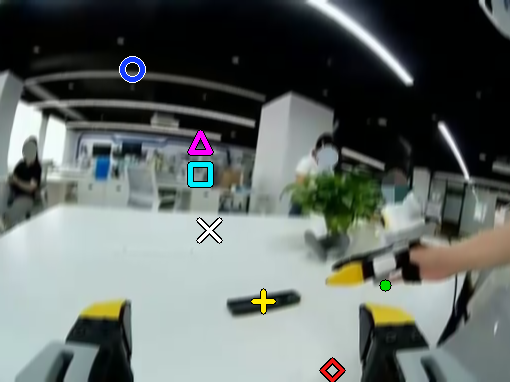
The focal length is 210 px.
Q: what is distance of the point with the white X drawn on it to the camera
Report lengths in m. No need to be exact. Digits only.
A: 0.8
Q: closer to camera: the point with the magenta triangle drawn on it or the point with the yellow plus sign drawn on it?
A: point with the yellow plus sign drawn on it
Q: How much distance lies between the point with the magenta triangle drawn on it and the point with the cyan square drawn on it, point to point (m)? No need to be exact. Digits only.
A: 1.6
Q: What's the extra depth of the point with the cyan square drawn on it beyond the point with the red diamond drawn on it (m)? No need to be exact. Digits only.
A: 3.2
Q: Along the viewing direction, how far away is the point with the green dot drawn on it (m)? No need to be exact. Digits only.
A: 0.4
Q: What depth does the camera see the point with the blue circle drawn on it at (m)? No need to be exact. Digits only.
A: 2.6
